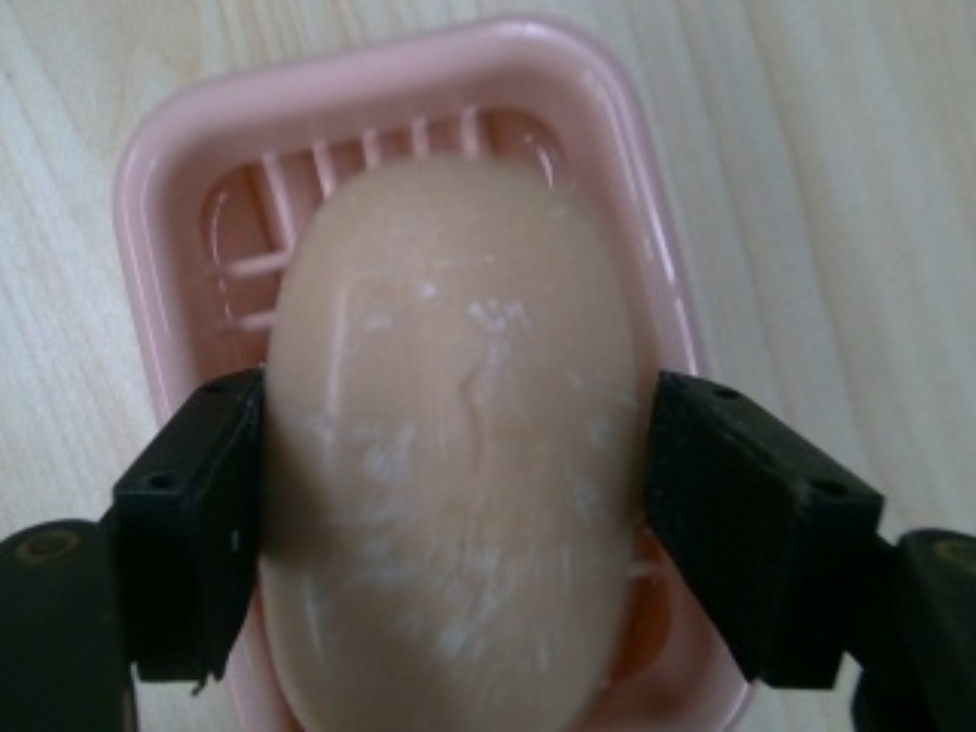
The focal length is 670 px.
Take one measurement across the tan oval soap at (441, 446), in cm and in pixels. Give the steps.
Physical size ≈ 4.5 cm
Edges: (267, 441), (633, 452)
Apparent size = √((633 - 267)² + (452 - 441)²) = 366 px
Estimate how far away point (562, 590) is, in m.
0.076
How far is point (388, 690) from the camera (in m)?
0.076
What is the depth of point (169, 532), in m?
0.064
